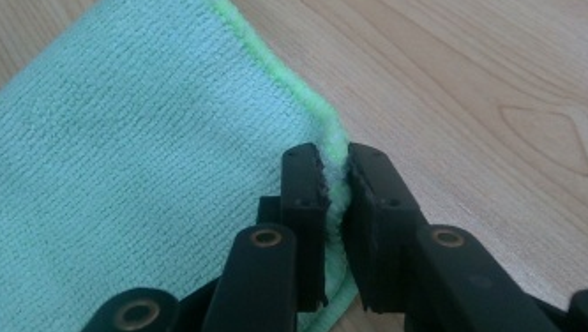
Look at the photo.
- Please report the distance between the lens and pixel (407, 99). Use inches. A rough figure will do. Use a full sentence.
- The camera sees pixel (407, 99) at a depth of 5 in.
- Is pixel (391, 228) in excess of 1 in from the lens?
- Yep
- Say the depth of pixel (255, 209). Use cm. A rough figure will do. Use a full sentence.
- Measured from the camera, pixel (255, 209) is 10 cm away.
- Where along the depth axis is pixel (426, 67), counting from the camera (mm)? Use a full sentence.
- The camera is separated from pixel (426, 67) by 125 mm.
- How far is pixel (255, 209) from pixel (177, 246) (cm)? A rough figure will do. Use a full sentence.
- The estimated distance from pixel (177, 246) to pixel (255, 209) is 2 cm.
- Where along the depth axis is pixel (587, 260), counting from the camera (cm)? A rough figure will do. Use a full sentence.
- Along the camera's viewing axis, pixel (587, 260) is 10 cm out.
